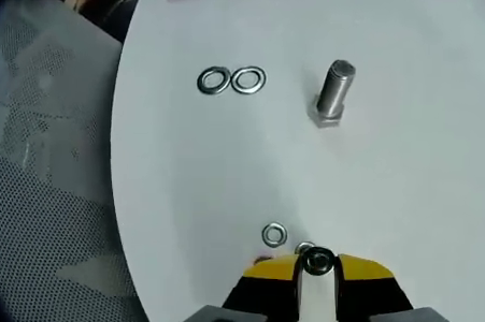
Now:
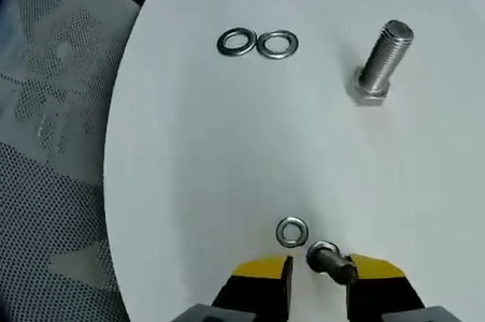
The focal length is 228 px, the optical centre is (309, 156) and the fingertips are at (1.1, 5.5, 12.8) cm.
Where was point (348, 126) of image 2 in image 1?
[313, 145]
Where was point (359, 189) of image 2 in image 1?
[325, 197]
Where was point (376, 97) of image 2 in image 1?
[333, 119]
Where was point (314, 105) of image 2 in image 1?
[283, 131]
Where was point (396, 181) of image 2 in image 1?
[355, 187]
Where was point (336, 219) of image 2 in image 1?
[309, 223]
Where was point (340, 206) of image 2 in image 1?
[310, 212]
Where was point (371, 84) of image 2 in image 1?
[327, 109]
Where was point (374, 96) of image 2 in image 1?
[331, 119]
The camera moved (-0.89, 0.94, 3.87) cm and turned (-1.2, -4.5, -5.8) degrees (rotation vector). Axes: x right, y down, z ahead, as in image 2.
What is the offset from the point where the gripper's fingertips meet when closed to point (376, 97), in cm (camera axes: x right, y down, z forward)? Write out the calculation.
Match in image 1: (333, 119)
Lens distortion: too large to triangulate
Depth by eye ≈ 15.5 cm
Right of the camera ≈ 4.8 cm
Down from the camera ≈ -4.3 cm
From the fingertips = (right, down, depth) - fingertips = (4.8, -4.3, 15.5) - (1.1, 5.5, 12.8) = (3.7, -9.8, 2.7) cm
Would closing now pinch that exact spot? no
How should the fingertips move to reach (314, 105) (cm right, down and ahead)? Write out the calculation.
Match in image 1: (283, 131)
Lens distortion: small
With the camera's turn undone = (283, 131) rotated by (1.2, 4.5, 5.8) degrees = (304, 125)
Disparity in y = 125 - 105 = 20 px
Pixels from centre = 125 - 156 = -31 px
Depth = (focal length * move down - pixels from centre * move ahead) / disparity = (228 * 0.94 - (-31) * 3.87) / 20 = (214.32 - (-119.97)) / 20 = 334.29 / 20 = 16.7 cm
Right of the camera = (x - centre x) * depth / focal length = (314 - 309) * 16.7 / 228 = 0.4 cm
Down from the camera = (y - centre y) * depth / focal length = (105 - 156) * 16.7 / 228 = -3.7 cm
From the fingertips = (right, down, depth) - fingertips = (0.4, -3.7, 16.7) - (1.1, 5.5, 12.8) = (-0.7, -9.2, 3.9) cm
Would closing now pinch that exact spot? no
